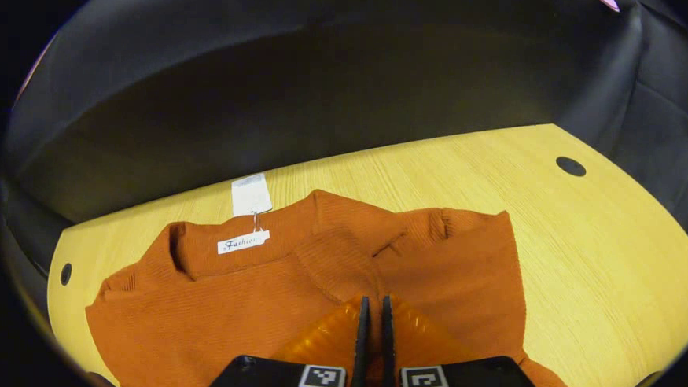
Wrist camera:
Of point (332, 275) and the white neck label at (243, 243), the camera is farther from the white neck label at (243, 243).
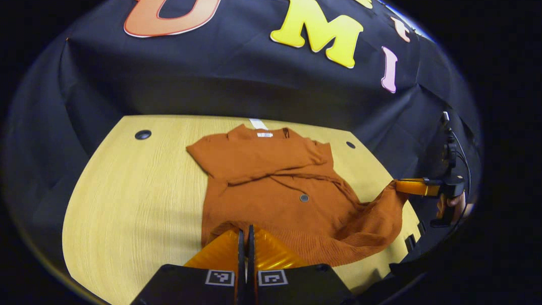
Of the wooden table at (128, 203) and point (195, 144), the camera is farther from point (195, 144).
